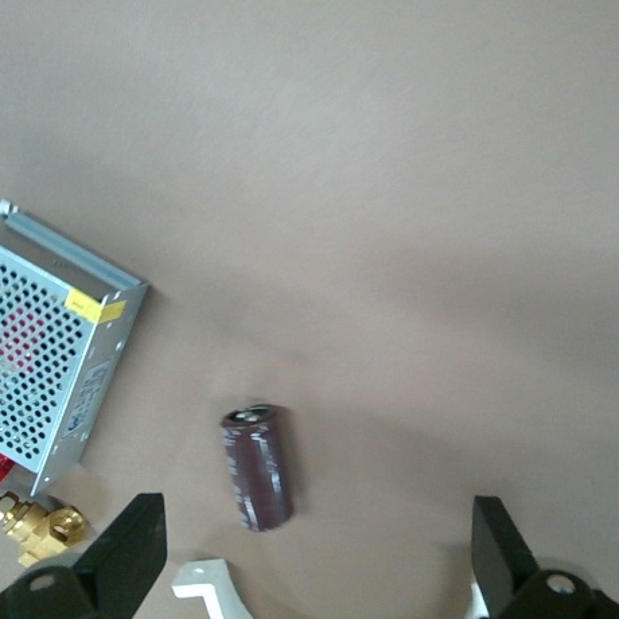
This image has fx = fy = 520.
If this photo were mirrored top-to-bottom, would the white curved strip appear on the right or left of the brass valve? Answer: right
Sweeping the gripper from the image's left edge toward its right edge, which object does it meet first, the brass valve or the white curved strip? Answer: the brass valve
